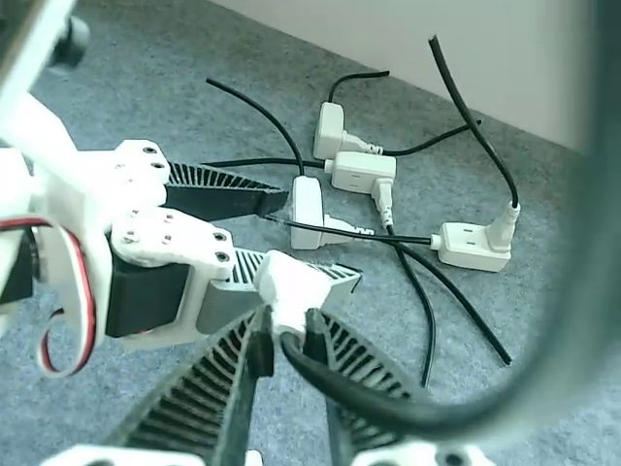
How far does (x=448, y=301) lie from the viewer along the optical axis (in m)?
0.339

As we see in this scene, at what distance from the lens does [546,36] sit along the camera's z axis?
41.6 cm

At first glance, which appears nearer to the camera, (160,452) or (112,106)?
(160,452)

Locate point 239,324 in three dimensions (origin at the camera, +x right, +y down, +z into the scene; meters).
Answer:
(-0.022, 0.024, 0.116)

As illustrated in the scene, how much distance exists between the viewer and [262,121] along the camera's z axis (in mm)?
431

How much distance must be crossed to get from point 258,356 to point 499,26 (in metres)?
0.434

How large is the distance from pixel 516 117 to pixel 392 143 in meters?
0.157

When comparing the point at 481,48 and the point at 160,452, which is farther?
the point at 481,48

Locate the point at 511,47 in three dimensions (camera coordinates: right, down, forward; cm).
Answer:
(18.9, -18.4, 43.5)

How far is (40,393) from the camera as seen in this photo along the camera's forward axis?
258mm

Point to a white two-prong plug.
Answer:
[291, 279]

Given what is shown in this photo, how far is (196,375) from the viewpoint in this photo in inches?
3.78

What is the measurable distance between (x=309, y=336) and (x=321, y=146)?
307 mm

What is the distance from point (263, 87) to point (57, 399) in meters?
0.335

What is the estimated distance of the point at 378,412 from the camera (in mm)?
85

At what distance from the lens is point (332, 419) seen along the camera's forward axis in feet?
0.298

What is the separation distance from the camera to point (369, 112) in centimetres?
45.7

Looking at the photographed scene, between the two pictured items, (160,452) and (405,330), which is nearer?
(160,452)
